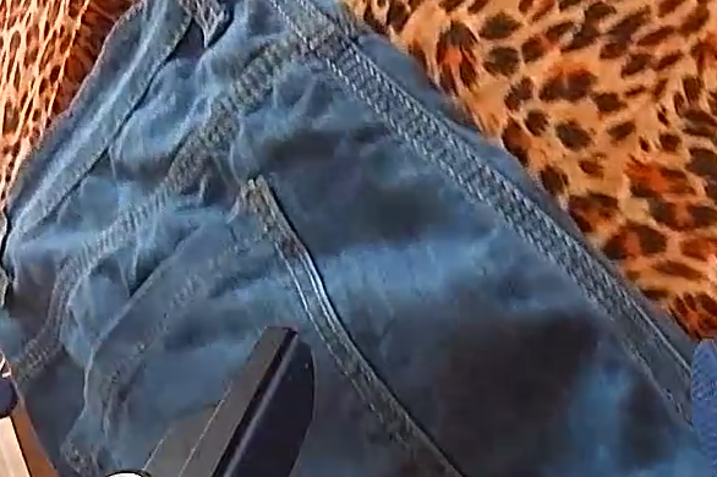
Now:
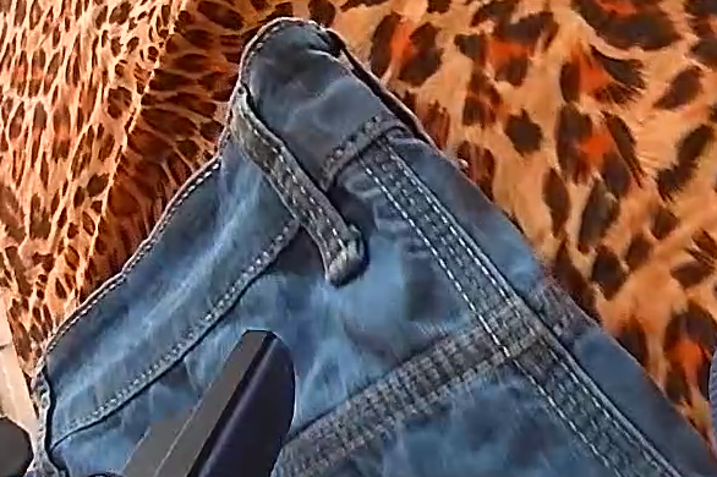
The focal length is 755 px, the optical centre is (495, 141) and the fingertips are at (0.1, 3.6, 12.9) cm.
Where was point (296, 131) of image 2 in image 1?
out of view
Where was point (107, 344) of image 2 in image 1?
[54, 165]
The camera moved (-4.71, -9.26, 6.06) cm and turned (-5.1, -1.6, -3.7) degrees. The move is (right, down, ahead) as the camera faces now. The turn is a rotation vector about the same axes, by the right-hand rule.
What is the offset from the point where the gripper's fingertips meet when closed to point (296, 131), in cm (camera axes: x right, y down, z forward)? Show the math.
Same point in image 1: out of view, so can't triangulate
Depth ≈ 17.6 cm
Right of the camera = (x − centre x) × depth / focal length = (296 − 495) × 17.6 / 755 = -4.6 cm
Down from the camera = (y − centre y) × depth / focal length = (131 − 141) × 17.6 / 755 = -0.2 cm
From the fingertips = (right, down, depth) − fingertips = (-4.6, -0.2, 17.6) − (0.1, 3.6, 12.9) = (-4.7, -3.8, 4.7) cm
Between the fingers? no
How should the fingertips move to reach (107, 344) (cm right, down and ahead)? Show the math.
Same point in image 1: (54, 165)
Lens distortion: too large to triangulate
Depth ≈ 21.5 cm
Right of the camera ≈ -12.6 cm
Down from the camera ≈ 6.6 cm
From the fingertips = (right, down, depth) − fingertips = (-12.6, 6.6, 21.5) − (0.1, 3.6, 12.9) = (-12.7, 3.0, 8.6) cm
Between the fingers? no
